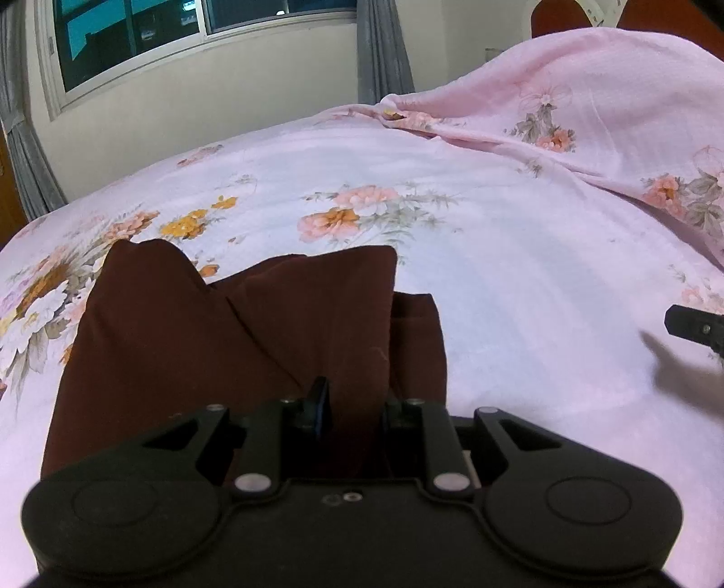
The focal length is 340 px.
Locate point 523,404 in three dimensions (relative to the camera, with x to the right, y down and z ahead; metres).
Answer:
(0.087, 0.050, 0.152)

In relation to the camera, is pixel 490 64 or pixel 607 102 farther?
pixel 490 64

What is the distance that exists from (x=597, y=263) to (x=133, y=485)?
1.027ft

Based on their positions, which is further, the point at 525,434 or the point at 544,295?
the point at 544,295

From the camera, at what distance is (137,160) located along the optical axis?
1294 mm

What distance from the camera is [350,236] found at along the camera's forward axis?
0.29 m

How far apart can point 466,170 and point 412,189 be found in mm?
97

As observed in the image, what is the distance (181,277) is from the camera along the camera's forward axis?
7.97 inches

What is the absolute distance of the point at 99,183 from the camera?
126.8 centimetres

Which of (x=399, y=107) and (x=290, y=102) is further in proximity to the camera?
(x=290, y=102)

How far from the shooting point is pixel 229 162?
56.4cm

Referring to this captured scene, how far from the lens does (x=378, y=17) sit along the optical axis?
113.6 cm

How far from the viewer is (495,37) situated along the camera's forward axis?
1.01 m

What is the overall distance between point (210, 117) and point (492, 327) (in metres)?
1.64

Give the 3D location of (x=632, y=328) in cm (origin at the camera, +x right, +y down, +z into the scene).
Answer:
(19.2, 1.5, 17.3)

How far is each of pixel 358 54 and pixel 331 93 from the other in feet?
0.83

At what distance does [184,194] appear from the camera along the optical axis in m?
0.47

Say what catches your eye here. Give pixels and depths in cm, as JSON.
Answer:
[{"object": "bed", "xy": [521, 290], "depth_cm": 21.2}, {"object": "dark maroon garment", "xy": [235, 344], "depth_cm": 17.9}]
